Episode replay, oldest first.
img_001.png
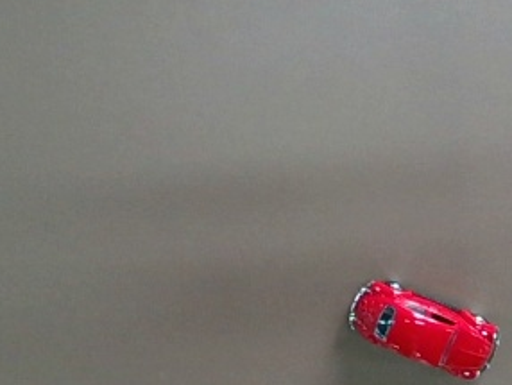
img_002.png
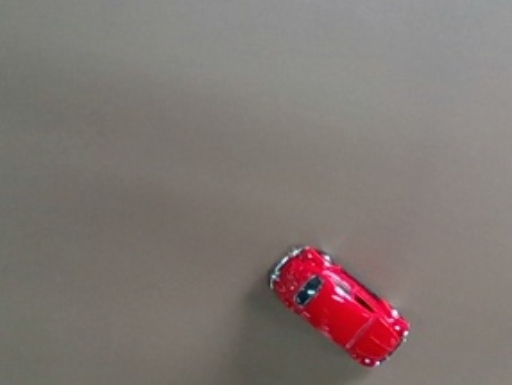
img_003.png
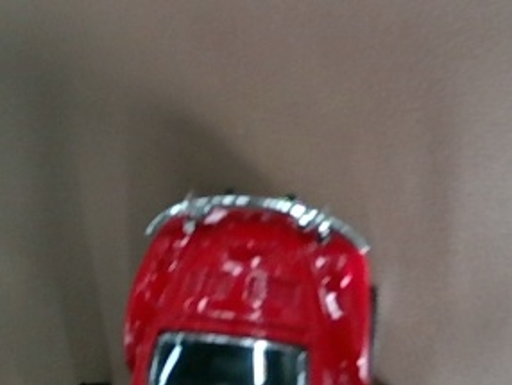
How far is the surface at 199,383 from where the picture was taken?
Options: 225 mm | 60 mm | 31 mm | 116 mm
116 mm

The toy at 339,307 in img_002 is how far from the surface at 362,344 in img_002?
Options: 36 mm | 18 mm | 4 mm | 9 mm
36 mm

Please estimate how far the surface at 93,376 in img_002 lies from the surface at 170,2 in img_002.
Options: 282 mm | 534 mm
282 mm

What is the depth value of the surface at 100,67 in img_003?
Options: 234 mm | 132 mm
132 mm

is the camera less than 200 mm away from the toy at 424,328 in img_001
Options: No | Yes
No

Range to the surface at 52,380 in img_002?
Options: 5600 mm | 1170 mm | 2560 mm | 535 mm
535 mm

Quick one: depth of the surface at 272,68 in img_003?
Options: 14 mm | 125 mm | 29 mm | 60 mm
125 mm

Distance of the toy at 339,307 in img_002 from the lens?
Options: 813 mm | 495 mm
495 mm

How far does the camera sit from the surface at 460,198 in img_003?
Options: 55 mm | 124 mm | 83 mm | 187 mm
124 mm

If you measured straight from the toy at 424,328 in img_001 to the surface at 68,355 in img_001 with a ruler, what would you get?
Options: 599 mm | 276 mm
276 mm

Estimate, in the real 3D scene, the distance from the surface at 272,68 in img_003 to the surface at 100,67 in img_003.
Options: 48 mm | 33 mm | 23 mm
33 mm

